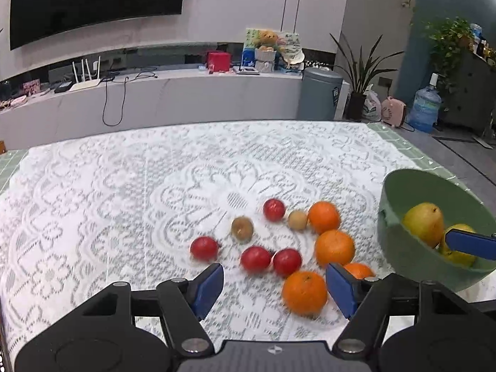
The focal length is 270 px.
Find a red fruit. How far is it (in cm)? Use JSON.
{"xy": [287, 261], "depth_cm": 27.0}
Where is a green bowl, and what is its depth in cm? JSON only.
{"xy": [406, 189], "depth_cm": 35.9}
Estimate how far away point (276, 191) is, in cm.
40.5
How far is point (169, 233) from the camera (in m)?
0.31
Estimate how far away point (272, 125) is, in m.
0.61
